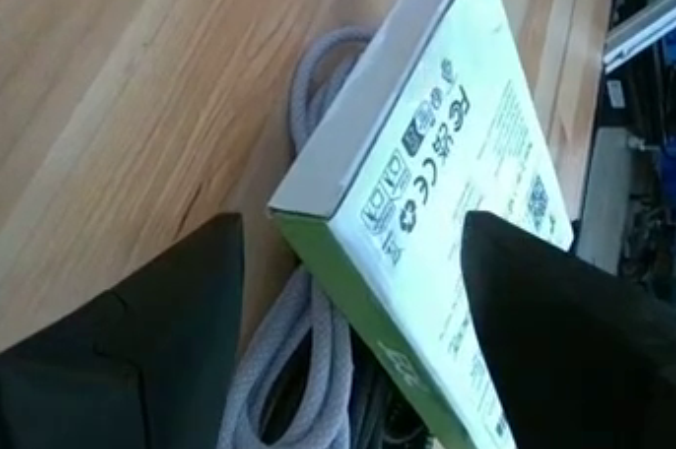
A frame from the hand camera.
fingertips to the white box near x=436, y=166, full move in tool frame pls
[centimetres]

Right 2cm, up 0cm, forward 3cm.

